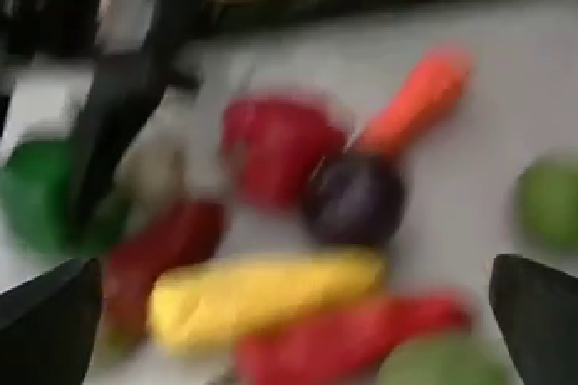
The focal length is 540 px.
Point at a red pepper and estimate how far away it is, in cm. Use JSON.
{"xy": [295, 359], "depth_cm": 24.1}
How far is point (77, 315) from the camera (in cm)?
9.4
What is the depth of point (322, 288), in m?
0.266
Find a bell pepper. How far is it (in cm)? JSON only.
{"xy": [30, 181], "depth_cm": 29.4}
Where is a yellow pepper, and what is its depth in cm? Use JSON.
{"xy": [220, 300], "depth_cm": 26.2}
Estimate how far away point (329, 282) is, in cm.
26.8
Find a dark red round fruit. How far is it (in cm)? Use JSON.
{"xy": [354, 195], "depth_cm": 27.2}
